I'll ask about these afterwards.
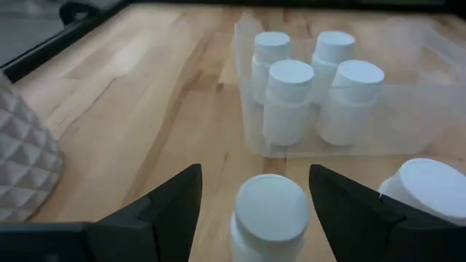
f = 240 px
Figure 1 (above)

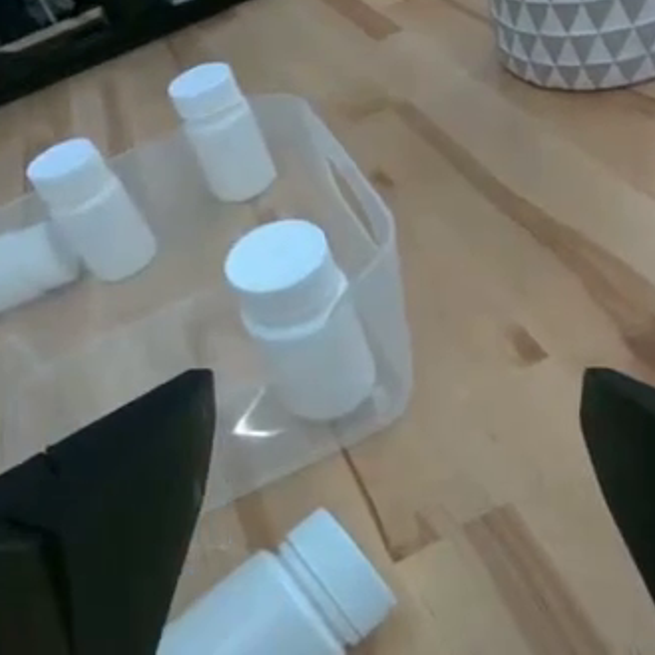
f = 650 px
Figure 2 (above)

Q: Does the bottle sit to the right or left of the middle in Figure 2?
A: left
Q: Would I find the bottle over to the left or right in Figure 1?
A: right
